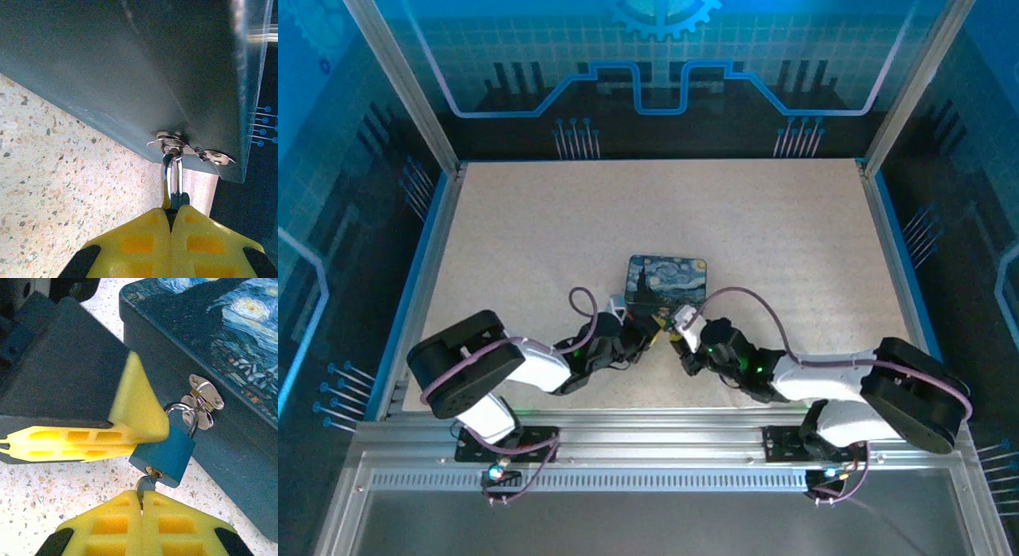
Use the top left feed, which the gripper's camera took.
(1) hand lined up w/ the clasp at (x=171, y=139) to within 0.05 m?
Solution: Yes.
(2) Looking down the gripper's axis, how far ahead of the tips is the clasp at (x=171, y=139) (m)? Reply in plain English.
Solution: The axial distance from the jaws to the clasp at (x=171, y=139) is 0.020 m.
